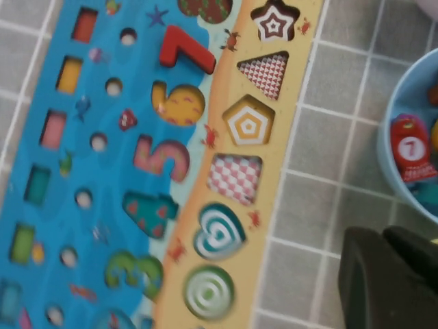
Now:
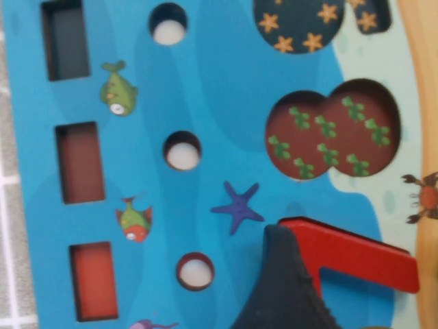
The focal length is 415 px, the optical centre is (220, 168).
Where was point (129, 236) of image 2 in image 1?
[107, 12]
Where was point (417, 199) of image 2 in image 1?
[226, 40]
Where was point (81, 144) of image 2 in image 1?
out of view
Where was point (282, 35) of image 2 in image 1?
out of view
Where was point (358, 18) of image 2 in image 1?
out of view
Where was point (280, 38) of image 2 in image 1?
out of view
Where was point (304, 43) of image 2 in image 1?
out of view
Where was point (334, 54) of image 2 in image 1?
out of view
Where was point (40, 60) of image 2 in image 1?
out of view
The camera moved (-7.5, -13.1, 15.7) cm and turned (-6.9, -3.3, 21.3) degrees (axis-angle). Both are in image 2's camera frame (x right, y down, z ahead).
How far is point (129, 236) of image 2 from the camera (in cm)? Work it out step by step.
Same point in image 1: (107, 12)
Lens distortion: small
Corrected for the turn = (107, 12) rotated by (6.9, 3.3, -21.3) degrees = (68, 7)
Parallax in y = 7 - 236 = -229 px
Pixels from centre = 7 - 168 = -161 px
Depth = (focal length * move down - pixels from centre * move ahead) / parallax = (415 * (-13.1) - (-161) * 15.7) / (-229) = (-5436.5 - (-2527.7)) / (-229) = -2908.8 / (-229) = 12.7 cm
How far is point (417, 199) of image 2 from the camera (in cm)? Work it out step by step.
Same point in image 1: (226, 40)
Lens distortion: small
Corrected for the turn = (226, 40) rotated by (6.9, 3.3, -21.3) degrees = (192, -13)
Parallax in x = 192 - 417 = -225 px
Pixels from centre = 192 - 220 = -28 px
Depth = (focal length * move right - pixels from centre * move ahead) / parallax = (415 * (-7.5) - (-28) * 15.7) / (-225) = (-3112.5 - (-439.6)) / (-225) = -2672.9 / (-225) = 11.9 cm
